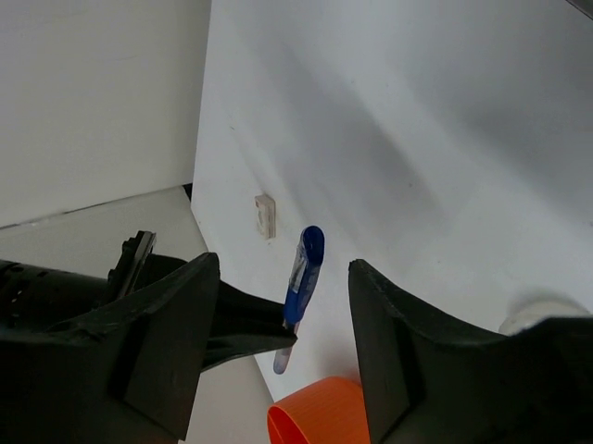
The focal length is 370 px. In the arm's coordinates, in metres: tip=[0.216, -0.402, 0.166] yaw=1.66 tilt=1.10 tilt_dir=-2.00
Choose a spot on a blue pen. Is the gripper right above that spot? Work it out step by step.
Blue pen: at (311, 245)
Where the gripper would land: (501, 203)
Offset right in the image ~ 0.014 m, ignoring height (the point only appears left of the landing spot because of the viewpoint)
Offset up in the image ~ 0.016 m, ignoring height (the point only appears below the landing spot because of the viewpoint)
Image right, in the arm's axes = (cos(yaw), sin(yaw)) = (cos(1.66), sin(1.66)) = (-0.089, 0.996)
Image up, in the arm's axes = (-sin(yaw), cos(yaw)) = (-0.996, -0.089)
Move = offset right * image right + offset up * image up = 0.014 * (-0.089, 0.996) + 0.016 * (-0.996, -0.089) = (-0.017, 0.013) m
New position = tip + move = (0.216, -0.402) + (-0.017, 0.013) = (0.199, -0.389) m
Length of the move = sqrt((-0.017)**2 + 0.013**2) = 0.021 m
Lined up (within 0.02 m)? 0.021 >= 0.02, so no
